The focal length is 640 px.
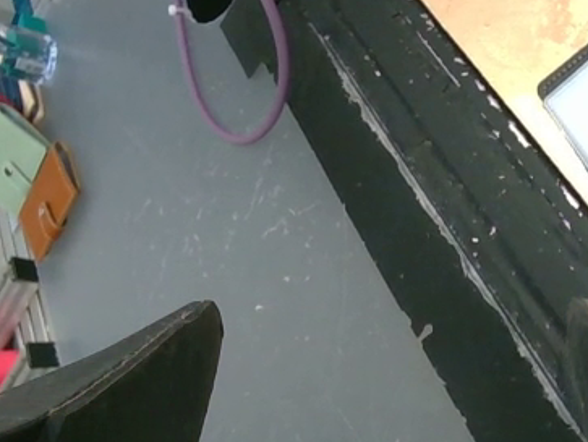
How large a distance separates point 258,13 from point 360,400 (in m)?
0.281

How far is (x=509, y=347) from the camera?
28.9 centimetres

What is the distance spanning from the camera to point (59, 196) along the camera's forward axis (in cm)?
68.0

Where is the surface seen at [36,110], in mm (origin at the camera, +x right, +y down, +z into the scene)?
(-283, -122, 762)

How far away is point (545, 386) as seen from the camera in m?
0.272

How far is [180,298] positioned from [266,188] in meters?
0.127

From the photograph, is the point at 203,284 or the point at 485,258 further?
the point at 203,284

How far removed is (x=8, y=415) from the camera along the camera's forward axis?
86 mm

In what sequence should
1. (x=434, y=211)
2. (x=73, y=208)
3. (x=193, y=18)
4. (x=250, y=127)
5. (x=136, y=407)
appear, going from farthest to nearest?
(x=73, y=208), (x=193, y=18), (x=250, y=127), (x=434, y=211), (x=136, y=407)

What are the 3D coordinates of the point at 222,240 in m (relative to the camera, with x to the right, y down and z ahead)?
(-0.050, 0.014, 0.475)

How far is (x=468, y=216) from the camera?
0.318m

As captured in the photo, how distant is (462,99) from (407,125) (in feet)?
0.122

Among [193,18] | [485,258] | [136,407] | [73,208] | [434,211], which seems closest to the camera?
[136,407]

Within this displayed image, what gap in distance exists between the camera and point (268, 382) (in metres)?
0.421

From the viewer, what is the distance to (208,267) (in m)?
0.487

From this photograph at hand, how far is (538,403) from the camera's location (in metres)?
0.275

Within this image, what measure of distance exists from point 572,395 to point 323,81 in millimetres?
243

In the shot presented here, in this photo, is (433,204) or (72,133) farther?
(72,133)

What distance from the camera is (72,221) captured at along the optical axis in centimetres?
67.8

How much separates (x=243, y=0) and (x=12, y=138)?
1.189 ft

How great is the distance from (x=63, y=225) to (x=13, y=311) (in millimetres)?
140

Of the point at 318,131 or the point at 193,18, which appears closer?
the point at 318,131

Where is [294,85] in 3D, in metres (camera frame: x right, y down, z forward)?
(0.001, -0.090, 0.430)
